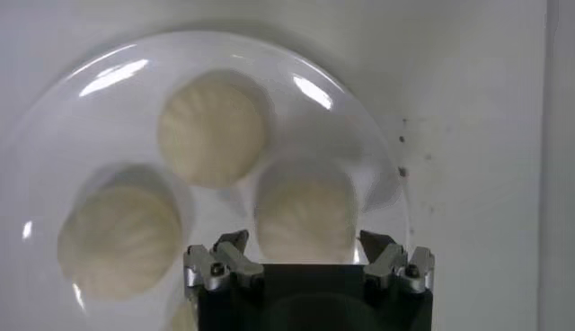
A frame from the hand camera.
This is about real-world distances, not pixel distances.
**How long would a straight line from the spot at [210, 48] to the spot at [552, 104] be? No need to be exact.**
Straight line: 323 millimeters.

**Along the viewing direction, how far away is the spot at [552, 104]? No need to be exact.**
284 millimeters, roughly.

**Checking: how far is the spot at [210, 48] from my camera right now? No need to be exact.**
Roughly 218 millimeters.

**Work out how far the spot at [470, 234] is from the camera's viewpoint. No need to be exact.**
Estimated at 278 millimeters.

**Along the viewing direction, how far away is the spot at [154, 17]? No need to be exact.**
Depth: 235 millimeters.

**Estimate, in the real 3D scene, the distance from the spot at [244, 221] to the spot at [489, 67]. No need to be exact.**
270 millimeters

**Give the depth of the spot at [244, 221] relative to the camera. No need to be exact.**
243 millimeters or so.

